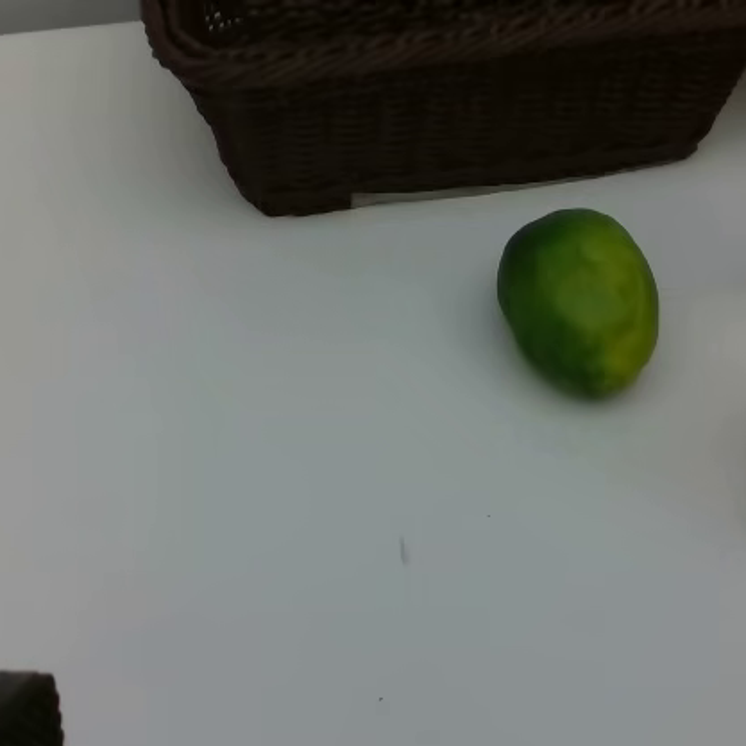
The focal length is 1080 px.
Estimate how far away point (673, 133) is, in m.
0.54
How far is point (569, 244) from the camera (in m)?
0.45
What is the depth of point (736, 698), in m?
0.39
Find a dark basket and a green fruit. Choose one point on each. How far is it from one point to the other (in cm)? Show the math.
Dark basket: pixel (333, 99), depth ~ 47.0 cm
Green fruit: pixel (576, 281), depth ~ 44.1 cm
Gap across the image ~ 13.0 cm
Depth gap = 47.0 - 44.1 = 2.9 cm
Straight-line distance = sqrt(gap across the image**2 + depth gap**2) = sqrt(13.0**2 + 2.9**2) = 13.3 cm
